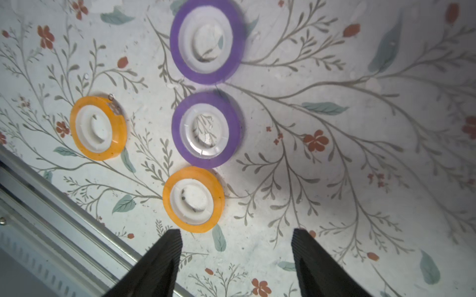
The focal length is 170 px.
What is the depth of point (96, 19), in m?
0.139
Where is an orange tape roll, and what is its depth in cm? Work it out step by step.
Location: (192, 195)
Opposite edges: (176, 172), (212, 227)
Apparent span = √((212 - 176)² + (227 - 172)²) = 66 px
Actual span ≈ 5.4 cm
Distance = focal length × actual span / apparent span = 170 × 5.4 / 66 = 13.9 cm
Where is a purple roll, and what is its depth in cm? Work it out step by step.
Location: (200, 12)
Opposite edges: (169, 42), (245, 42)
Apparent span = 245 - 169 = 76 px
Actual span ≈ 5.5 cm
Distance = focal length × actual span / apparent span = 170 × 5.5 / 76 = 12.3 cm
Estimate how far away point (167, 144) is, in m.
0.146
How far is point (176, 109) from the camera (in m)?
0.129
